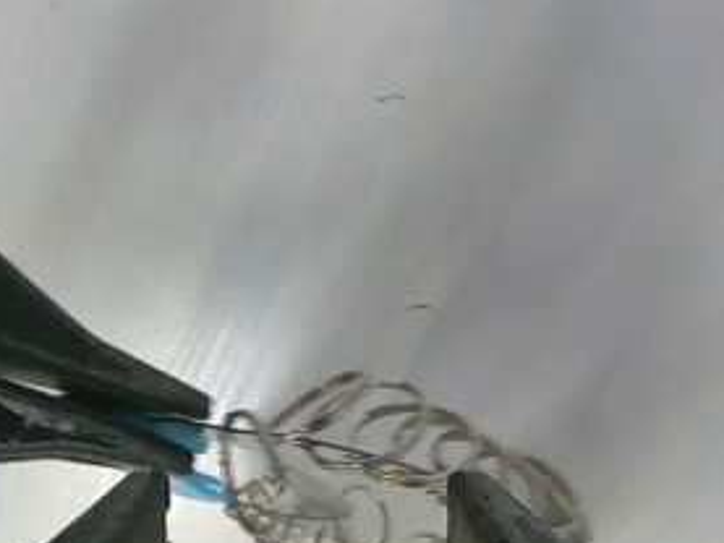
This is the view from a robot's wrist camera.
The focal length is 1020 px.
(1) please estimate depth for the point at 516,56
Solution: approximately 32.4cm
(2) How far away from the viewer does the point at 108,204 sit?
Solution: approximately 35.0cm
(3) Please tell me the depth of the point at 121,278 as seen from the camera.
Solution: approximately 34.9cm
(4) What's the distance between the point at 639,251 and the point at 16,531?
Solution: approximately 23.3cm
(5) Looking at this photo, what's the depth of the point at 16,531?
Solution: approximately 35.4cm
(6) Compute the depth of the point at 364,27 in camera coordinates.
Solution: approximately 33.4cm
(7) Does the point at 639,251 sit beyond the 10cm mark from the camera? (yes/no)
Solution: yes
